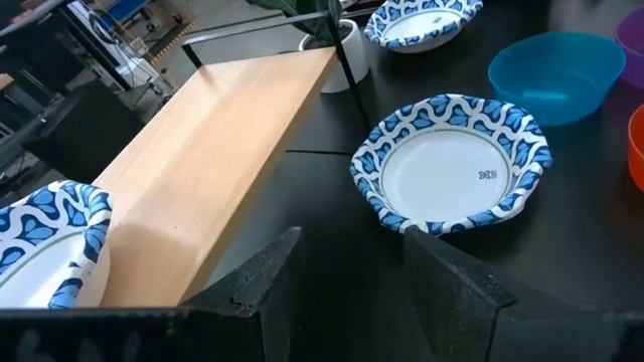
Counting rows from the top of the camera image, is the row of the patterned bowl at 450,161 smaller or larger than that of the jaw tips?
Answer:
Smaller.
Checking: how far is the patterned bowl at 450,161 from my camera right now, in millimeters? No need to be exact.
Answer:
Approx. 357mm.
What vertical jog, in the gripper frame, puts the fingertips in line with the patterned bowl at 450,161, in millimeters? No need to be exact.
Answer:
Down by 43mm.
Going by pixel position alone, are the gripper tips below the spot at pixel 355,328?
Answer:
No.
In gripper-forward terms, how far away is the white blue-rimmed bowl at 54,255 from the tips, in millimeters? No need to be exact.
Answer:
Approx. 110mm.
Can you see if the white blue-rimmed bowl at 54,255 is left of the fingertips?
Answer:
Yes.
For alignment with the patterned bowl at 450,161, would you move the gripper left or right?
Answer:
Right.
